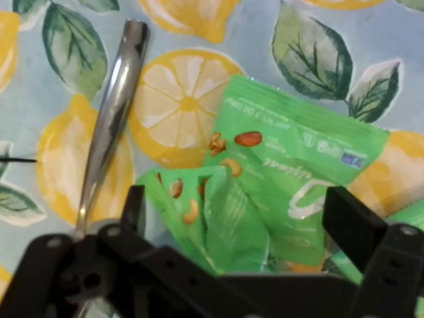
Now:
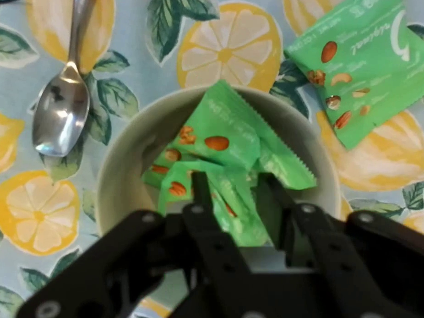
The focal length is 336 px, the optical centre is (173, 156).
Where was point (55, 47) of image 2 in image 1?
[63, 208]
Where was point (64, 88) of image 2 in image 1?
hidden
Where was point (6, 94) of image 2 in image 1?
[9, 250]
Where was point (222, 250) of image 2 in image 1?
on the gripper
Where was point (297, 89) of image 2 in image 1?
hidden
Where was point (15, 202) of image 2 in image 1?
out of view
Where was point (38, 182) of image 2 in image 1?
out of view
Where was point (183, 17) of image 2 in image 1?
hidden
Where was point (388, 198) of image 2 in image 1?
out of view
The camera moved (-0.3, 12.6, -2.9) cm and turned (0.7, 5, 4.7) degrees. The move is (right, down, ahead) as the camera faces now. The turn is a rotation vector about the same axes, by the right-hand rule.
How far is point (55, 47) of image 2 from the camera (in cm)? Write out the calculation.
Match in image 1: (63, 208)
Lens distortion: small
Without the rotation = (63, 208) rotated by (-0.7, -5, -4.7) degrees = (34, 224)
Parallax in y = 224 − 47 = 177 px
Pixels from centre = 224 − 156 = 68 px
Depth = (focal length × move down − pixels from centre × move ahead) ÷ parallax = (336 × 12.6 − 68 × (-2.9)) ÷ 177 = (4233.6 − (-197.2)) ÷ 177 = 4430.8 ÷ 177 = 25.0 cm
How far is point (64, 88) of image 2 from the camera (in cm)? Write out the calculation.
Match in image 1: hidden, so can't triangulate
Estimated depth ≈ 23.9 cm
